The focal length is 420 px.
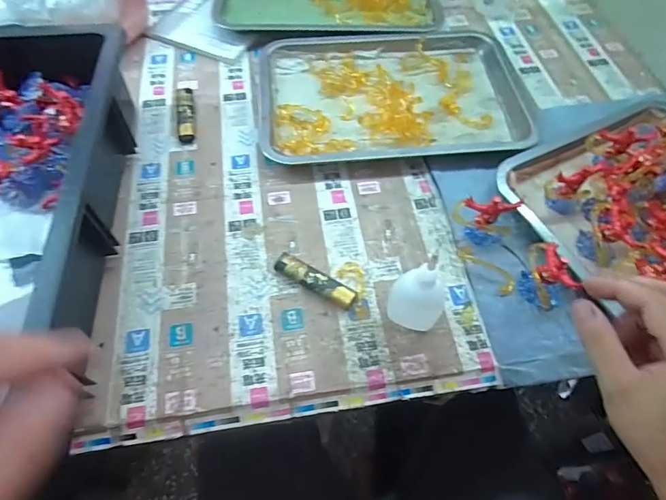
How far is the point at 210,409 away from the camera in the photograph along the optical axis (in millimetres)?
335

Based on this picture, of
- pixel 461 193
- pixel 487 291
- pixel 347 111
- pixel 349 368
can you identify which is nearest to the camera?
pixel 349 368

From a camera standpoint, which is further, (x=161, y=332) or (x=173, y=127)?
(x=173, y=127)

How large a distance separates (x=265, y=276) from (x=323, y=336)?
0.258 feet

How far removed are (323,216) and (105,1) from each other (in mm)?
394

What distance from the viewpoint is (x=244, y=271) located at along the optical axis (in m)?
0.394

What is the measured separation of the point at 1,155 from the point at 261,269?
27.3 centimetres

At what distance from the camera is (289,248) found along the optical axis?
16.11 inches

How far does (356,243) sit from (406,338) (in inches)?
4.08

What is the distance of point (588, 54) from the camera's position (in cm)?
56.3

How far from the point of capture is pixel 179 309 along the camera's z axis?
1.229ft

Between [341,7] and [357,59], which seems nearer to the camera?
[357,59]

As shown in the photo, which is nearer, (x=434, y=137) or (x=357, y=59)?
(x=434, y=137)

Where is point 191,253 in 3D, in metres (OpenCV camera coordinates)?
(-0.135, 0.003, 0.403)

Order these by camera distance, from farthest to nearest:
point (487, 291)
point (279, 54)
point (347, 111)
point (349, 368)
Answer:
point (279, 54) → point (347, 111) → point (487, 291) → point (349, 368)

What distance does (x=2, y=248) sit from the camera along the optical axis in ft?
1.286

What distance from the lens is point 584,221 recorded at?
0.417 m

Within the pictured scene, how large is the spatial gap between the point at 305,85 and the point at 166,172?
0.202 m

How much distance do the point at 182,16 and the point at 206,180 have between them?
29.4cm

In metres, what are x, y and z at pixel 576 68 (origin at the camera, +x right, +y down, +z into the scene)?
(0.313, -0.234, 0.542)

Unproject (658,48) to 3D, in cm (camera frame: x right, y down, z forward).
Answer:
(41.3, -25.6, 53.4)

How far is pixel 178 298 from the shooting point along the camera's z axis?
37.9cm

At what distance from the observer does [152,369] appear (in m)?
0.347
